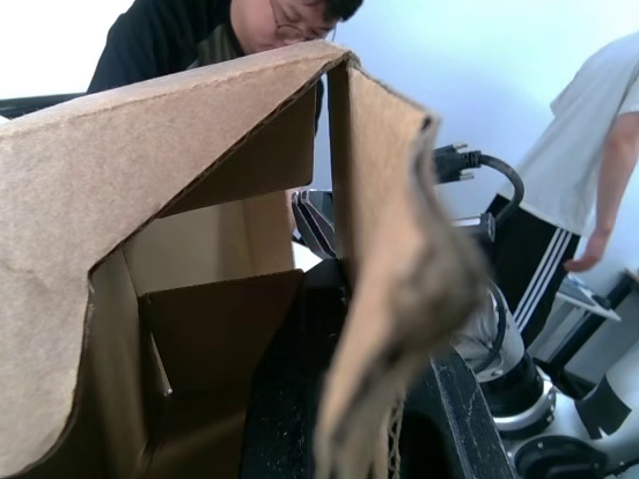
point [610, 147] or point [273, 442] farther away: Point [610, 147].
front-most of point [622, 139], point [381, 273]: Point [381, 273].
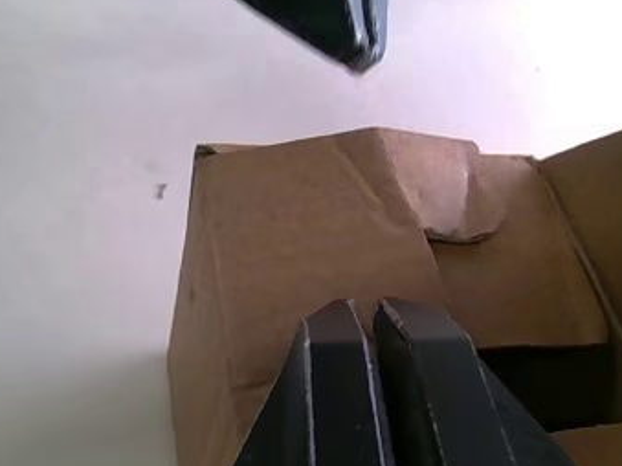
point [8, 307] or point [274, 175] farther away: Point [8, 307].
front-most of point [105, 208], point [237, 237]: Point [237, 237].
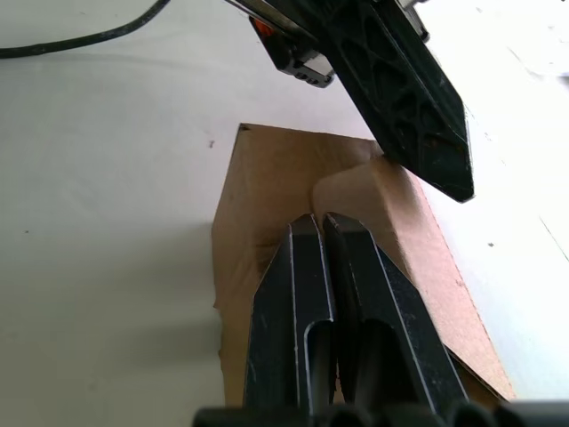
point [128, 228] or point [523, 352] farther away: Point [523, 352].
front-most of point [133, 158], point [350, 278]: Point [350, 278].
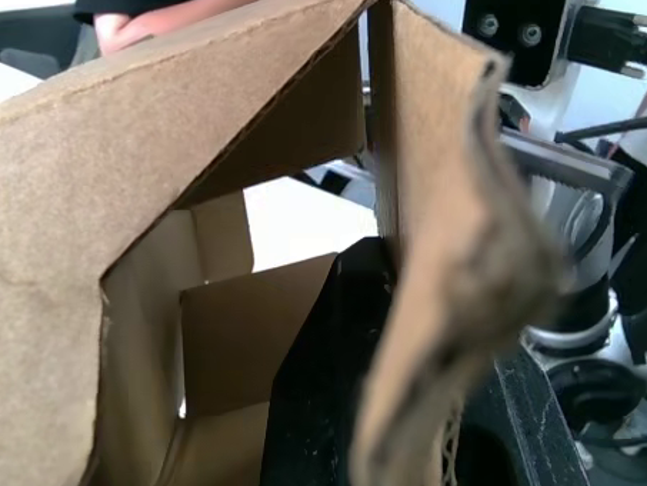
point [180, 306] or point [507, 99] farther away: Point [507, 99].
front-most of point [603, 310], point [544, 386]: Point [544, 386].
